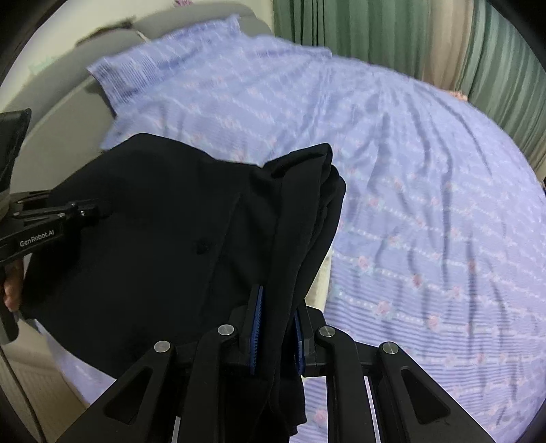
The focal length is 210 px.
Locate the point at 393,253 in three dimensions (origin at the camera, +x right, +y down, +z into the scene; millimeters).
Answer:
(135, 23, 224)

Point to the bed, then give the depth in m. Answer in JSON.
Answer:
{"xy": [426, 204], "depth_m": 0.257}

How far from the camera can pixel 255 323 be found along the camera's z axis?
0.271ft

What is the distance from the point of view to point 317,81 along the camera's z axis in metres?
0.434

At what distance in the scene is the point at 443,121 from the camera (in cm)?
40.2

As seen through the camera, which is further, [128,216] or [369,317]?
[369,317]

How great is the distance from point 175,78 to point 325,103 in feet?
1.108

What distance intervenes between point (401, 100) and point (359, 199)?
1.482 ft

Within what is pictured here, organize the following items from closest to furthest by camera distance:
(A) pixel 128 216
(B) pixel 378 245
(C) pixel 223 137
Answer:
(A) pixel 128 216 → (B) pixel 378 245 → (C) pixel 223 137

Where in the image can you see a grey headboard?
[68, 112]

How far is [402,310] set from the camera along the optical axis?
7.57 inches

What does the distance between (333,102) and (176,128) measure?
1.062ft

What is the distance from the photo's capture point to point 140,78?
29.4 cm

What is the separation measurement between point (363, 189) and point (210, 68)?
41.5cm

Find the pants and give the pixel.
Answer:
(170, 238)

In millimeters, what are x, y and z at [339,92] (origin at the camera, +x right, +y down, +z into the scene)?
(149, -349, 426)

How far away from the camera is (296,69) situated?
1.382 ft

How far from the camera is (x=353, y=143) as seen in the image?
1.033 ft

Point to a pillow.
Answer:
(175, 62)

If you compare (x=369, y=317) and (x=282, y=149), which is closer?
(x=369, y=317)

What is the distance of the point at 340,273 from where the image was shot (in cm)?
21.5
